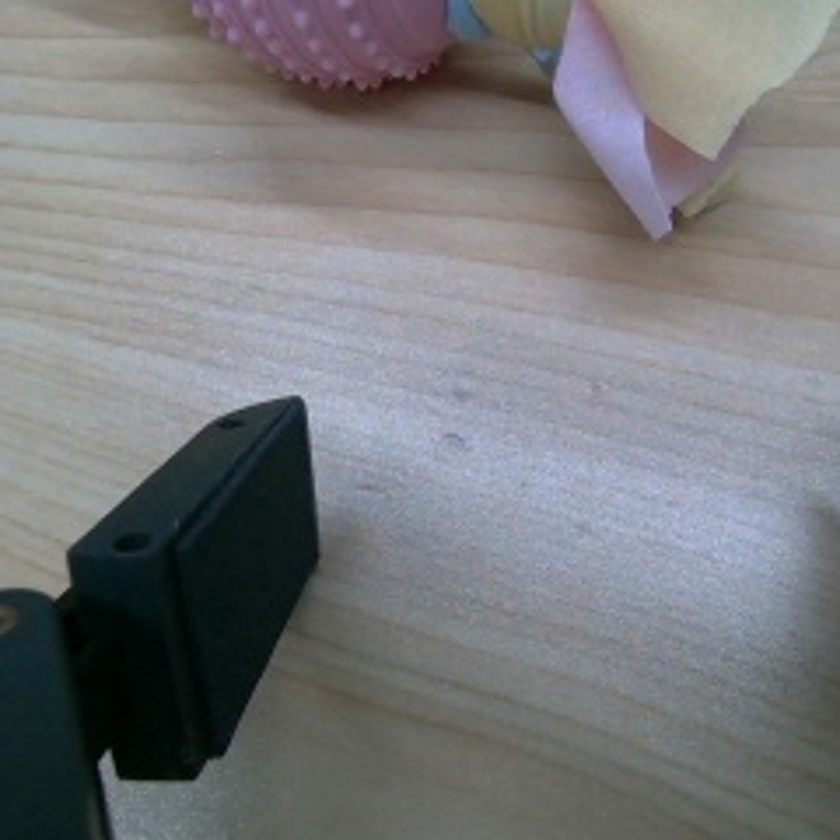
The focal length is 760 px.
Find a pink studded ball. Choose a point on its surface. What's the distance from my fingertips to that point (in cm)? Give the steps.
Where the fingertips would meet: pixel (591, 463), depth ≈ 11.2 cm
Pink studded ball: pixel (327, 43), depth ≈ 12.1 cm
Forward = object depth - fingertip depth = 12.1 - 11.2 = 0.9 cm
Right of the fingertips ≈ -4.1 cm
Down from the fingertips ≈ -6.7 cm
Distance = √(forward² + right² + down²) = √(0.9² + (-4.1)² + (-6.7)²) = 7.9 cm
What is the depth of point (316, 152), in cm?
13.7
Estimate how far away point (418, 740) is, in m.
0.091
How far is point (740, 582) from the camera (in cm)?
10.0
